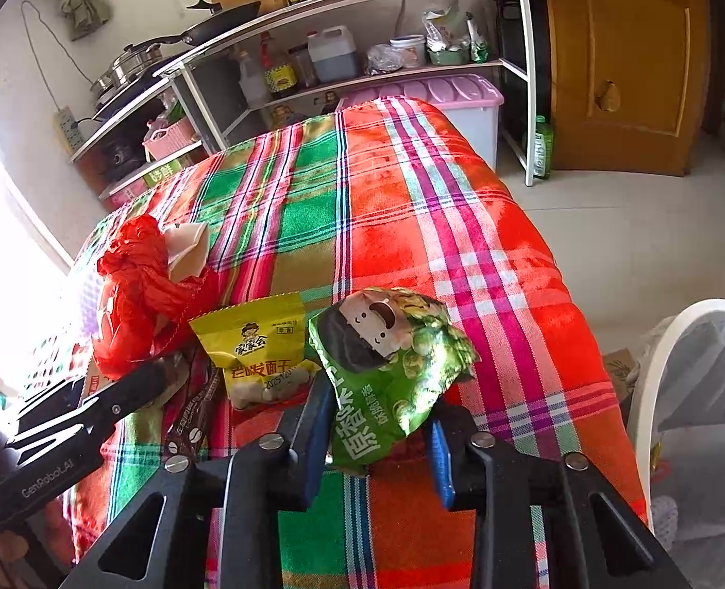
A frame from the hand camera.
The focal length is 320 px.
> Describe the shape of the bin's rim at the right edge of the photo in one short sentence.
The bin's rim is rounded and curved.
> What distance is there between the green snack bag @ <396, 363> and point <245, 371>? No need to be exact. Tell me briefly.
I'd say 7 centimeters.
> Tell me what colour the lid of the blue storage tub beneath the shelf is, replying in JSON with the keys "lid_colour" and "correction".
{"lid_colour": "pink", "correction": "The tub beneath the shelf is whitish, not blue."}
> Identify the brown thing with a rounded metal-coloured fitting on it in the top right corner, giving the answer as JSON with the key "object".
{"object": "wooden door"}
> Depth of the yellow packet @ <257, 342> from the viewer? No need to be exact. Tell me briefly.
Somewhere near 13 centimeters.
